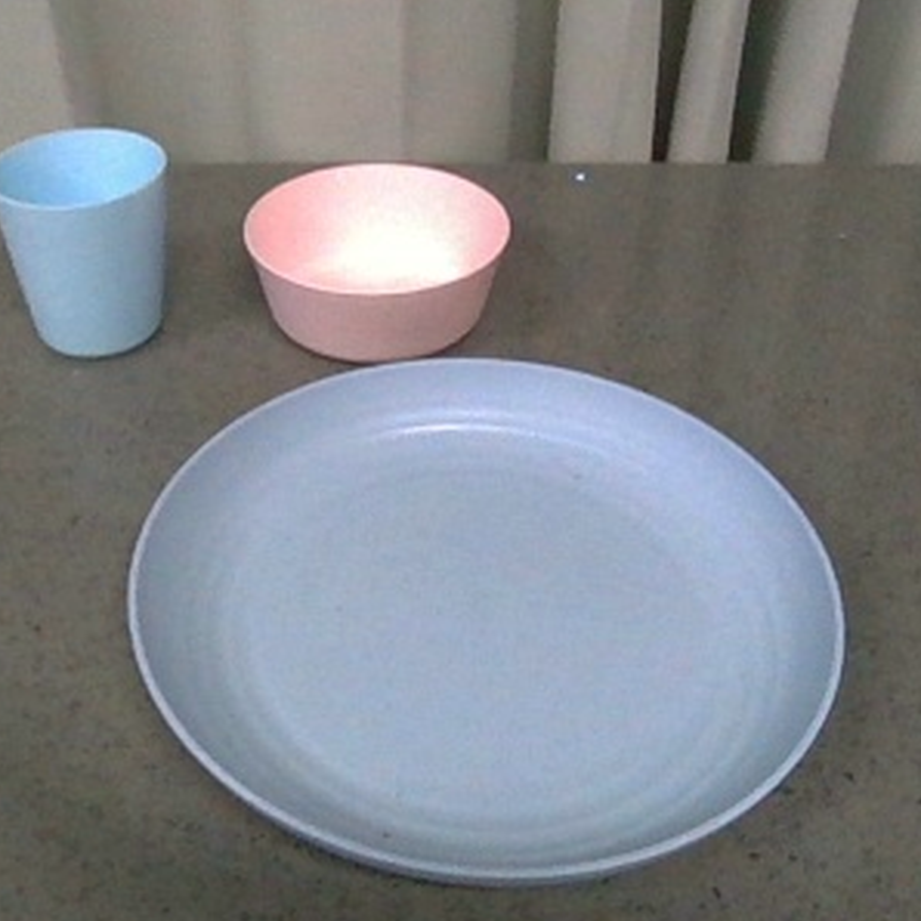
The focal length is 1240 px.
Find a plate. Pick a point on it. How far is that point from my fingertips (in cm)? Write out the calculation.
Where the fingertips would meet: pixel (443, 633), depth ≈ 10.0 cm
Plate: pixel (492, 622), depth ≈ 39.9 cm
Forward = object depth - fingertip depth = 39.9 - 10.0 = 29.9 cm
Right of the fingertips ≈ 3.9 cm
Down from the fingertips ≈ 6.4 cm
Total distance = sqrt(forward^2 + right^2 + down^2) = sqrt(29.9^2 + 3.9^2 + 6.4^2) = 30.8 cm
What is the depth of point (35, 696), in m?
0.39
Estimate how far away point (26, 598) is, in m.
0.42
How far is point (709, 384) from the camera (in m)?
0.52
